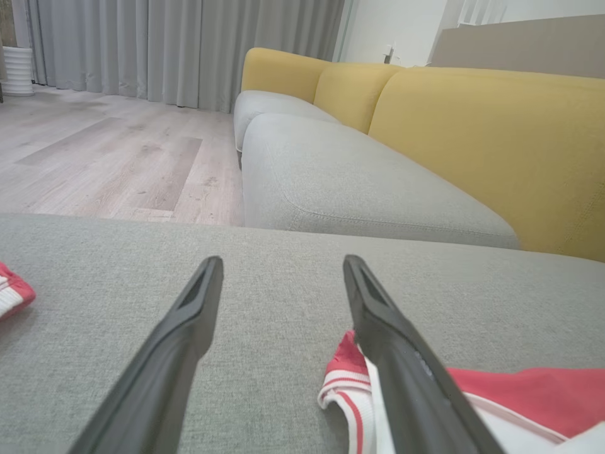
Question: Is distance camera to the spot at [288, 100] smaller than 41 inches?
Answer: No

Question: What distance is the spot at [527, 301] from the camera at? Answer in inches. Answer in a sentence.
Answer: The estimated depth of the spot at [527, 301] from the camera is 12.8 inches.

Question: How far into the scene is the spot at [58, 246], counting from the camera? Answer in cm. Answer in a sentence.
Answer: The camera sees the spot at [58, 246] at a depth of 26.1 centimeters.

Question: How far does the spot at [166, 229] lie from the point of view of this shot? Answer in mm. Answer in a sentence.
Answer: The spot at [166, 229] appears at a camera distance of 327 millimeters.

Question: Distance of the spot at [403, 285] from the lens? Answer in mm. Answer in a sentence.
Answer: From the lens, the spot at [403, 285] is about 304 millimeters away.

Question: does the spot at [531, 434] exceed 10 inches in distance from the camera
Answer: No

